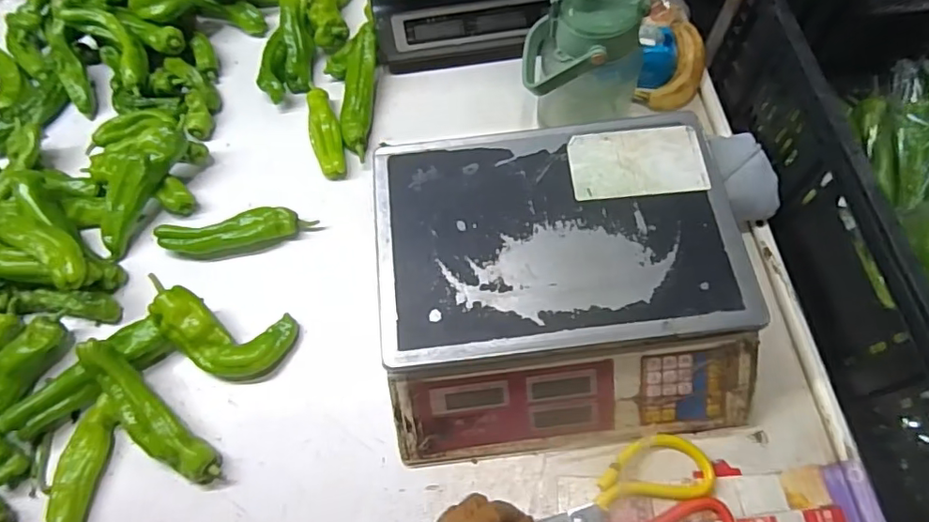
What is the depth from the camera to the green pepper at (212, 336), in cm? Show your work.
Opposite edges: (148, 307), (292, 349)
True size parallel to the image plane ≈ 15.6 cm
Size in the image = √((292 − 148)² + (349 − 307)²) = 150 px
Focal length ≈ 560 px
Depth = focal length × true size ÷ size in the image = 560 × 15.6 ÷ 150 = 58.2 cm
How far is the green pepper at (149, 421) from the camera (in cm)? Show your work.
Opposite edges: (76, 345), (212, 482)
True size parallel to the image plane ≈ 18.4 cm
Size in the image = √((212 − 76)² + (482 − 345)²) = 193 px
Depth = focal length × true size ÷ size in the image = 560 × 18.4 ÷ 193 = 53.4 cm
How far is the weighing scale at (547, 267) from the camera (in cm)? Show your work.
Opposite edges: (379, 344), (765, 299)
True size parallel to the image plane ≈ 38.4 cm
Size in the image = √((765 − 379)² + (344 − 299)²) = 389 px
Depth = focal length × true size ÷ size in the image = 560 × 38.4 ÷ 389 = 55.3 cm
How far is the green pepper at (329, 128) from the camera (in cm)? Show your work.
Opposite edges: (314, 87), (335, 181)
True size parallel to the image plane ≈ 12.2 cm
Size in the image = √((335 − 314)² + (181 − 87)²) = 96 px
Depth = focal length × true size ÷ size in the image = 560 × 12.2 ÷ 96 = 71.2 cm
